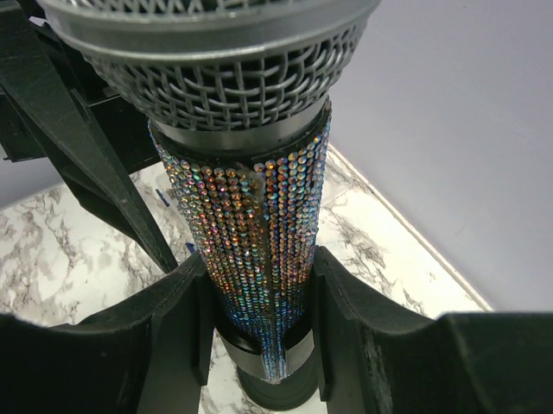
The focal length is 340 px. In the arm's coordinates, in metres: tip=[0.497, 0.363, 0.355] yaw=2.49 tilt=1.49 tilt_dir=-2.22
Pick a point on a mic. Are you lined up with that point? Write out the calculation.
Mic: at (255, 224)
Where the gripper would land if lowered straight down: (283, 378)
Offset right in the image ≈ 0.002 m
Offset up in the image ≈ -0.027 m, after correcting for the viewing angle (in raw pixels, the point is above the landing spot)
Image right, in the arm's axes = (cos(yaw), sin(yaw)) = (cos(2.49), sin(2.49)) = (-0.795, 0.606)
Image up, in the arm's axes = (-sin(yaw), cos(yaw)) = (-0.606, -0.795)
Move = offset right × image right + offset up × image up = 0.002 × (-0.795, 0.606) + (-0.027) × (-0.606, -0.795) = (0.015, 0.023) m
Target = tip + move = (0.497, 0.363) + (0.015, 0.023) = (0.512, 0.386) m
Distance to move = √(0.015² + 0.023²) = 0.027 m
Lined up (within 0.02 m)? 0.027 ≥ 0.02, so no
